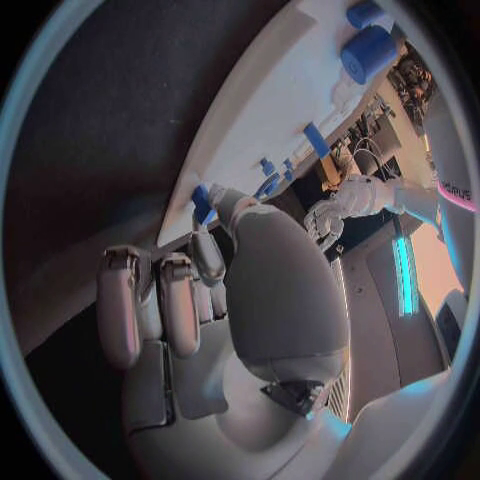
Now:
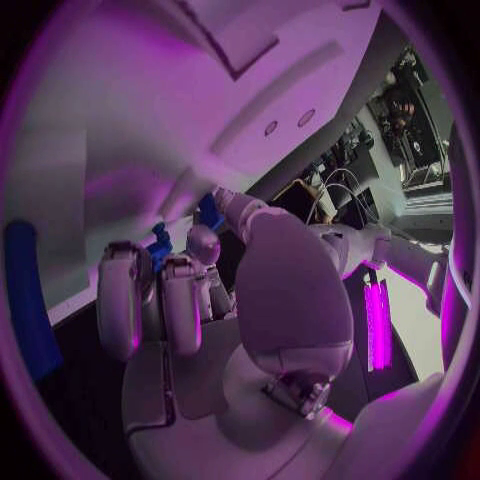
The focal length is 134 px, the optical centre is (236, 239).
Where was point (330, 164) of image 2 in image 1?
[356, 136]
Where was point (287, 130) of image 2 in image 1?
[338, 119]
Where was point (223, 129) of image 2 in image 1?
[324, 120]
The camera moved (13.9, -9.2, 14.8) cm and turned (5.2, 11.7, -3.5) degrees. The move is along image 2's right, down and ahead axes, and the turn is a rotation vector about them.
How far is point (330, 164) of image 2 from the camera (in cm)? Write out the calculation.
Same point in image 1: (356, 136)
Lens distortion: too large to triangulate
Depth by eye: about 56.0 cm
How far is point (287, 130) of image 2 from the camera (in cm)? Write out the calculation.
Same point in image 1: (338, 119)
Lens distortion: too large to triangulate
Depth by eye: about 11.1 cm
